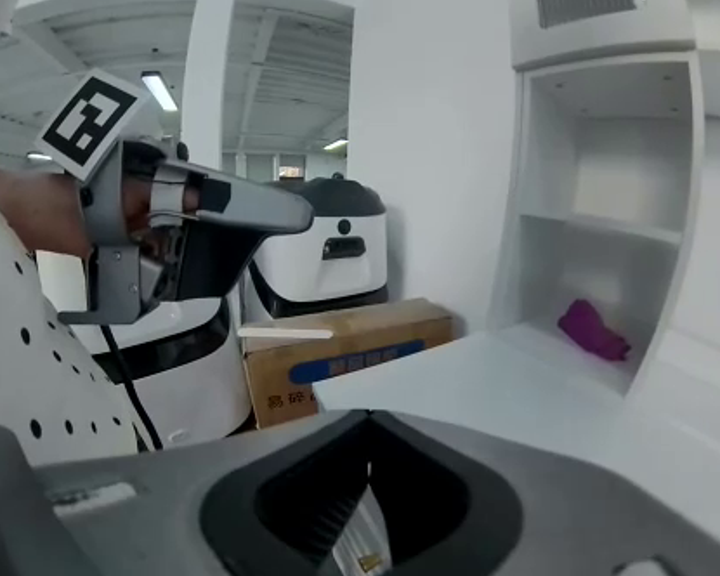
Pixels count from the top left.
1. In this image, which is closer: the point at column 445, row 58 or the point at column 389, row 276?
point at column 445, row 58
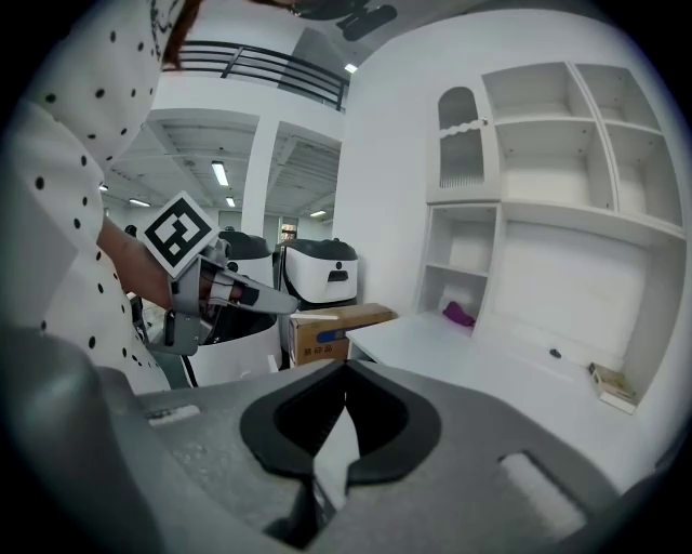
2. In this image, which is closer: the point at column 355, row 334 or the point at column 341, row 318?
point at column 355, row 334
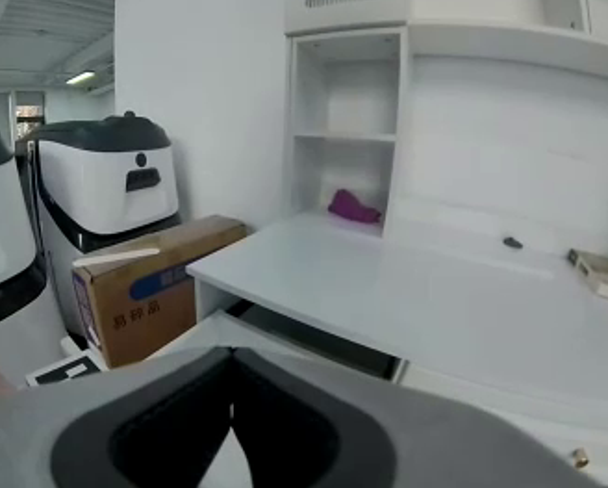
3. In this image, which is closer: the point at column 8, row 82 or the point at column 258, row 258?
point at column 258, row 258
